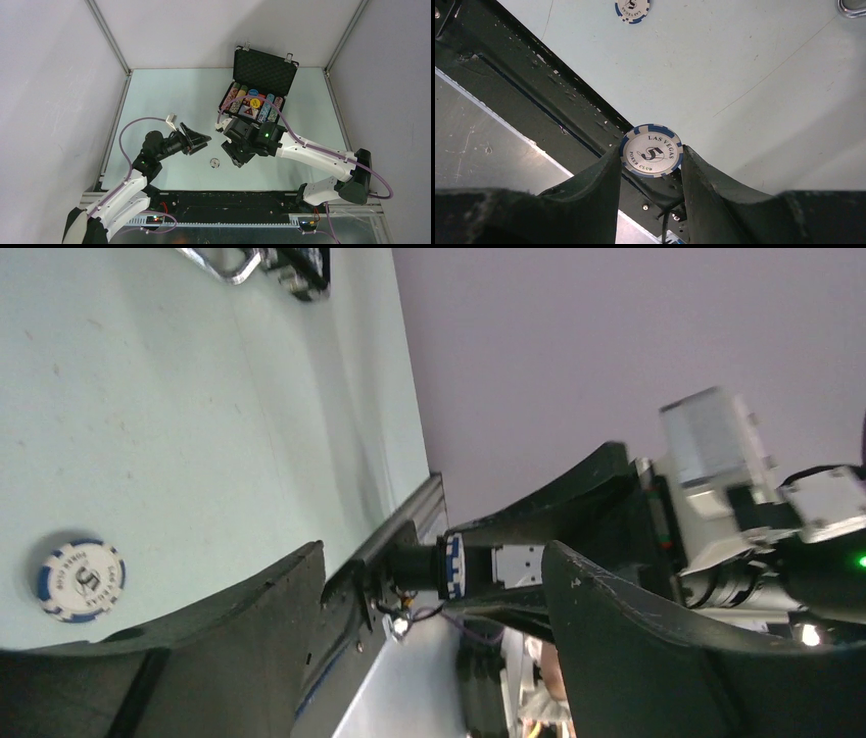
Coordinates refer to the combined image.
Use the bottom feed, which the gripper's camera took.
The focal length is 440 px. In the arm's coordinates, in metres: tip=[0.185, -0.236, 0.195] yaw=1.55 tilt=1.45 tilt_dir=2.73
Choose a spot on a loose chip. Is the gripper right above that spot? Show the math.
Loose chip: pixel (79, 579)
Spot straight below the gripper: (47, 570)
Error right in the picture: about 0.016 m
Error up in the picture: about -0.003 m
Picture right, in the arm's axes = (cos(yaw), sin(yaw)) = (cos(1.55), sin(1.55)) = (0.021, 1.000)
Picture up, in the arm's axes = (-sin(yaw), cos(yaw)) = (-1.000, 0.021)
Move = error right * picture right + error up * picture up = 0.016 * (0.021, 1.000) + (-0.003) * (-1.000, 0.021) = (0.003, 0.016) m
Goal = tip + move = (0.185, -0.236) + (0.003, 0.016) = (0.188, -0.220) m
Distance to move = sqrt(0.003^2 + 0.016^2) = 0.016 m
Lined up (within 0.02 m)? 0.016 < 0.02, so yes
